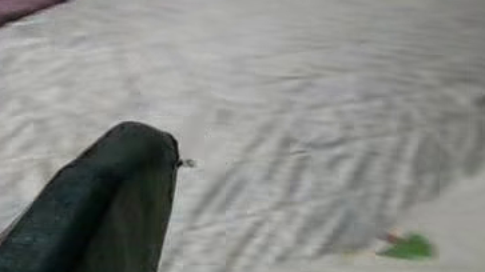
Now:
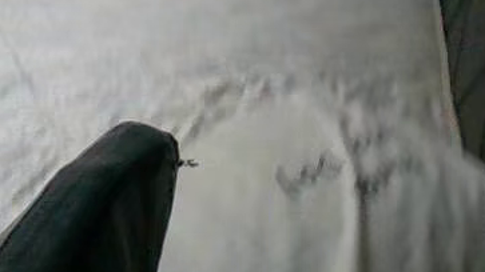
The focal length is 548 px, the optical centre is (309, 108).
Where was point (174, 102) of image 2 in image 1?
[449, 106]
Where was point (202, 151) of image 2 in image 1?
out of view
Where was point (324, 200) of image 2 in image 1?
out of view
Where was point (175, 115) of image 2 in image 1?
[456, 118]
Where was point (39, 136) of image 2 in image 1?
[345, 129]
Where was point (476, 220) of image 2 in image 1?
out of view
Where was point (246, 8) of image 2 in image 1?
[477, 23]
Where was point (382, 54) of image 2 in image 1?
out of view
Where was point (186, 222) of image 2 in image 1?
out of view
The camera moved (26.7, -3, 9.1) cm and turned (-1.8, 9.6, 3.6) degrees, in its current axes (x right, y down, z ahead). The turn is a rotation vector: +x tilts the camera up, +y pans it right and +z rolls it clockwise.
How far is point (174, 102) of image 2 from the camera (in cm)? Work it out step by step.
Match in image 1: (449, 106)
Lens distortion: small
Corrected for the turn = (449, 106) rotated by (1.8, -9.6, -3.6) degrees = (354, 83)
Parallax in x = 354 − 174 = 180 px
Pixels from centre = 354 − 309 = 45 px
Depth = (focal length × move right − pixels from centre × move ahead) ÷ parallax = (548 × 26.7 − 45 × 9.1) ÷ 180 = (14631.6 − 409.5) ÷ 180 = 14222.1 ÷ 180 = 79.0 cm
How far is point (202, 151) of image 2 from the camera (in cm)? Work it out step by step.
Match in image 1: out of view, so can't triangulate
Estimated depth ≈ 46.6 cm
